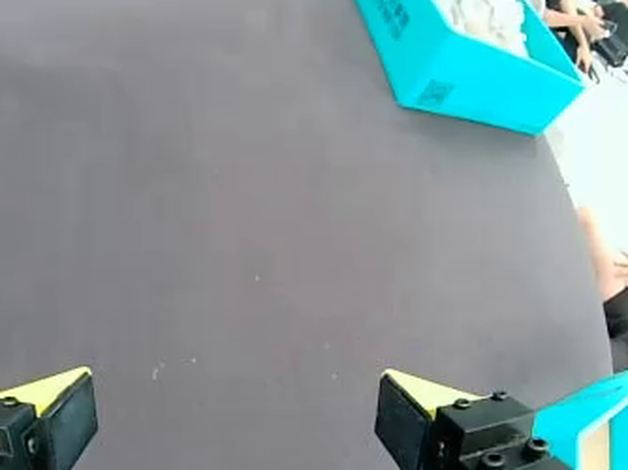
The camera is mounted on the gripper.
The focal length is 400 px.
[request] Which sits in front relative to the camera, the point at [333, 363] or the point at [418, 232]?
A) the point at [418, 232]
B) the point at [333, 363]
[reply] B)
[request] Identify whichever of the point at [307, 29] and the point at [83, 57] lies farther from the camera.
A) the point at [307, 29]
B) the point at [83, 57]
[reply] A)
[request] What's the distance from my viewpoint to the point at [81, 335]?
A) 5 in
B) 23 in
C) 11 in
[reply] C)
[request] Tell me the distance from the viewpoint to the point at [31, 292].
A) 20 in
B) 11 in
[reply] B)
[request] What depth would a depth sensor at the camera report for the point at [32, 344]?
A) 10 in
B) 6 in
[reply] A)
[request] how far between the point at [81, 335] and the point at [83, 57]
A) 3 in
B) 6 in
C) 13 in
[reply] C)
